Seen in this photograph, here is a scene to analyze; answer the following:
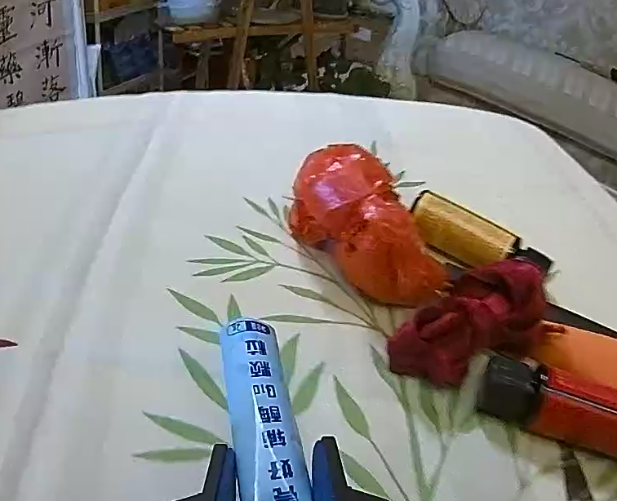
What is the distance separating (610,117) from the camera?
1.34 m

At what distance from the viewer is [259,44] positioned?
1.38m

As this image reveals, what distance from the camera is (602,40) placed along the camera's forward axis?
1.71 m

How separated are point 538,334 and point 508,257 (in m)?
0.04

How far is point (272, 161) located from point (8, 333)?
0.18 meters

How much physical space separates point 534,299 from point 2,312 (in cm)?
21.0

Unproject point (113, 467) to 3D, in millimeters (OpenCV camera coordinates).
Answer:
(-58, 63, 131)

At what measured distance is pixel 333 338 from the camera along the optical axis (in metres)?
0.18

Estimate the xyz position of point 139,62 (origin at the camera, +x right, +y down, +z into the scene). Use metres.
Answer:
(-0.512, -0.608, 1.437)

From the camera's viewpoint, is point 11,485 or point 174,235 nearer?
point 11,485

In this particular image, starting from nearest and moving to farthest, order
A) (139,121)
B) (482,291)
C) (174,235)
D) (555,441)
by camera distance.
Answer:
(555,441) → (482,291) → (174,235) → (139,121)

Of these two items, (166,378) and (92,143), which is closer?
(166,378)

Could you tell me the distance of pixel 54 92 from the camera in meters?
1.01

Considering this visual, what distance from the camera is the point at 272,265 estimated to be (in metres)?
0.21

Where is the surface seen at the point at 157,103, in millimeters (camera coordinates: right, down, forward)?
(-113, -117, 363)

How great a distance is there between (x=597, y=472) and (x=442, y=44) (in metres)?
1.66

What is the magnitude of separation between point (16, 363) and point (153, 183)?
0.439 feet

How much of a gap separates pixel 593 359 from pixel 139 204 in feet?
0.72

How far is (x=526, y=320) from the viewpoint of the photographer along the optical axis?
17.5 centimetres

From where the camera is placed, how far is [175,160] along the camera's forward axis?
0.29 metres

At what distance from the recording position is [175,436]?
143mm

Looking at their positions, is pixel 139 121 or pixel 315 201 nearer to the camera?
pixel 315 201

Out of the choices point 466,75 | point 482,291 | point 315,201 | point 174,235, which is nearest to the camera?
point 482,291
